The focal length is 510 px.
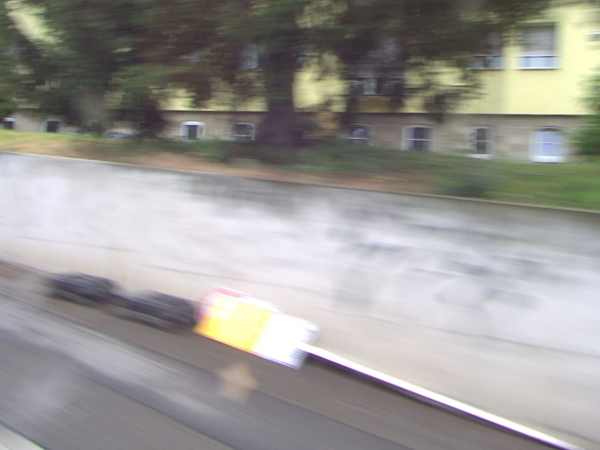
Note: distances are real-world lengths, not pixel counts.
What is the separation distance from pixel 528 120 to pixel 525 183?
10019mm

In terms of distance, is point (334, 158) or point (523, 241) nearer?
point (523, 241)

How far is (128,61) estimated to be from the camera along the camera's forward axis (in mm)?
6652

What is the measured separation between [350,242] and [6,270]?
507cm

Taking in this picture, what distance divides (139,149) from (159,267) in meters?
1.55

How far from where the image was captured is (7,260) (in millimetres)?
7454

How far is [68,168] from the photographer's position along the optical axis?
22.1ft

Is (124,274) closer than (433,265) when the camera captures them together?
No

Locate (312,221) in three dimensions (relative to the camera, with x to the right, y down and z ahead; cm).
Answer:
(12, -3, 456)

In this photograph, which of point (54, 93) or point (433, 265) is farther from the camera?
point (54, 93)

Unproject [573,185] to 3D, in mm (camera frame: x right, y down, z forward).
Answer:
(3093, -434, 5499)

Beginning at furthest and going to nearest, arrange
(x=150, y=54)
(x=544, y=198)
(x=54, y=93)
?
(x=54, y=93), (x=150, y=54), (x=544, y=198)

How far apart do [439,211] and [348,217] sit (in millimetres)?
836

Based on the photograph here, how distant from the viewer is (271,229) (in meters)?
4.83

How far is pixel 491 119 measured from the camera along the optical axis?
5509 mm

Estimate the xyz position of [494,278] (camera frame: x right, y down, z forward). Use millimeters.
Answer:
(1415, 375, 3592)

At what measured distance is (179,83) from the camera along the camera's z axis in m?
6.09

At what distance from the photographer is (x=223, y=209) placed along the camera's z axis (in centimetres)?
520

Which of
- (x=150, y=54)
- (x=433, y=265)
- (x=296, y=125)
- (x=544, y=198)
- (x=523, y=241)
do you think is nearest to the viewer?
(x=523, y=241)

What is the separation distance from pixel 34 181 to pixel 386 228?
5277 mm

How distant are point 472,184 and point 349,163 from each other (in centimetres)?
271

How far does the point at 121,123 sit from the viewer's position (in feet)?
22.7

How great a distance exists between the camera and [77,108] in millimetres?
7690
